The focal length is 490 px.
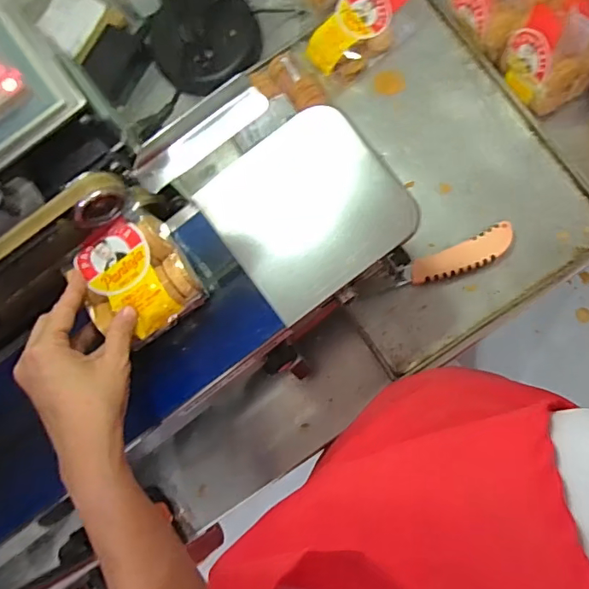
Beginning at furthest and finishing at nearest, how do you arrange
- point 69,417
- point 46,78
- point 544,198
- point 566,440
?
point 544,198 → point 46,78 → point 69,417 → point 566,440

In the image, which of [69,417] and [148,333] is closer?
[69,417]

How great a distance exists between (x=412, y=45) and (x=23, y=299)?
1.761ft

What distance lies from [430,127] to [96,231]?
0.41 m

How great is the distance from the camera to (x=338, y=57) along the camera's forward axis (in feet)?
2.04

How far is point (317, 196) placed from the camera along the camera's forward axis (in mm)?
451

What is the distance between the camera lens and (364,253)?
17.16 inches

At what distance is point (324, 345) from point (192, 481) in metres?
0.23

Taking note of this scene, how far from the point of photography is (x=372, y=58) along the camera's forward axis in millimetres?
635

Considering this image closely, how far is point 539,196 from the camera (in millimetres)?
563

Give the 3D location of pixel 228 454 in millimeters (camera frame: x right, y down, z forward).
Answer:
(-77, 192, 587)

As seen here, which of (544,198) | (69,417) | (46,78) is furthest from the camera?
(544,198)

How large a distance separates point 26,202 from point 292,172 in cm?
22.1

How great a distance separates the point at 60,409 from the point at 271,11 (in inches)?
22.37

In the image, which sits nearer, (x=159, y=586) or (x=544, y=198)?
(x=159, y=586)

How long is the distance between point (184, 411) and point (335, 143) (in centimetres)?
28.0

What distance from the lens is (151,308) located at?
41.9 centimetres

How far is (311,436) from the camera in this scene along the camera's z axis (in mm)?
571

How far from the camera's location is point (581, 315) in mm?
1238

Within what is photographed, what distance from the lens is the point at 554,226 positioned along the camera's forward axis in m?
0.56

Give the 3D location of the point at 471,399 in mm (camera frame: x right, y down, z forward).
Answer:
(136, 80, 360)

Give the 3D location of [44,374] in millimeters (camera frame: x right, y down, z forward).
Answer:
(-174, 57, 360)

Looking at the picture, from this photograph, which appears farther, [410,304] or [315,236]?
[410,304]
